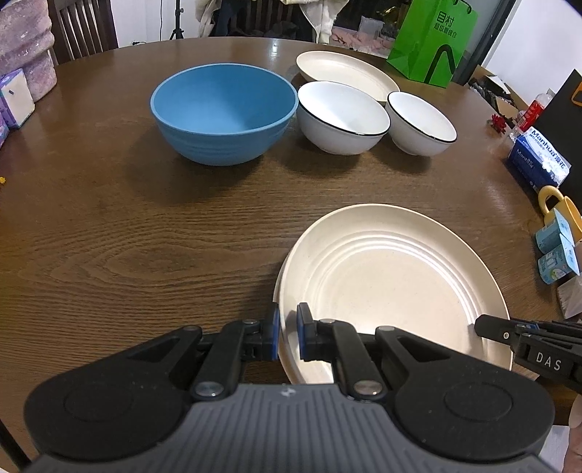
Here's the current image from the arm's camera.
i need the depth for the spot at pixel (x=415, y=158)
37 cm
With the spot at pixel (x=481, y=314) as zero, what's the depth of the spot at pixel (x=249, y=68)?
8 cm
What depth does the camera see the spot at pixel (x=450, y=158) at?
40 cm
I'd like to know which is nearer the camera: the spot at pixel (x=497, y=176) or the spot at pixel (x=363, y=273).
the spot at pixel (x=363, y=273)
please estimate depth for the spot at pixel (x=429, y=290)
21 cm
